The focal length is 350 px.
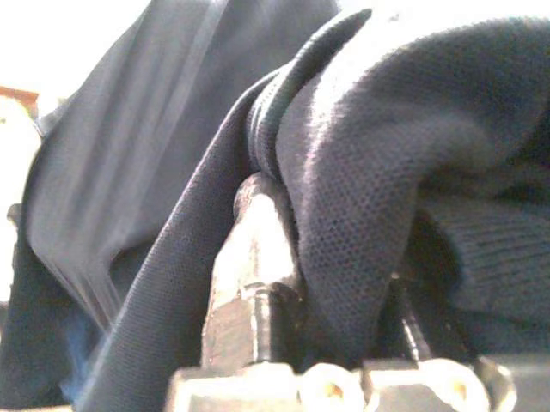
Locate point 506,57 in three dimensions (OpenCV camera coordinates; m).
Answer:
(0.036, -0.022, 0.053)

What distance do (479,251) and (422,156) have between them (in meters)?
0.019

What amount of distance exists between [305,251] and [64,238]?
317mm

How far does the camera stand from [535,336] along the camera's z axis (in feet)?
0.180

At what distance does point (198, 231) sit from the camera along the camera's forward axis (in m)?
0.089

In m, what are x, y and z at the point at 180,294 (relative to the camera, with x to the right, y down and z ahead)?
(-0.023, 0.024, 0.084)

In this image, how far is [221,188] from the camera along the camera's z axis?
0.311 feet

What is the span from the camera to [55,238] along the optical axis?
31.8 centimetres

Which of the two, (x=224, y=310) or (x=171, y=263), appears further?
(x=171, y=263)

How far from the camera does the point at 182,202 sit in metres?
0.092

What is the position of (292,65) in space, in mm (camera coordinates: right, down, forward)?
(4, -30, 78)

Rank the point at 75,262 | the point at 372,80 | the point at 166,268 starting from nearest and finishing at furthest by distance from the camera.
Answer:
the point at 372,80
the point at 166,268
the point at 75,262

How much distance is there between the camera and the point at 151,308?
8.4 cm

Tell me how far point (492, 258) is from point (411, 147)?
0.023 m

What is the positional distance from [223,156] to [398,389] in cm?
6.8

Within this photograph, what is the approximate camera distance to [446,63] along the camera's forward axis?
53mm

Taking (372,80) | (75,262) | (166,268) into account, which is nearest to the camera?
(372,80)

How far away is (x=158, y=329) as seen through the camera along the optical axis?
83 mm

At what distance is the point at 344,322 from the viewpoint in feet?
0.182

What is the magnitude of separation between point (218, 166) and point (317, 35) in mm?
42

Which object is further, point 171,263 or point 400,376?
point 171,263

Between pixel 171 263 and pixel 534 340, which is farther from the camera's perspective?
pixel 171 263
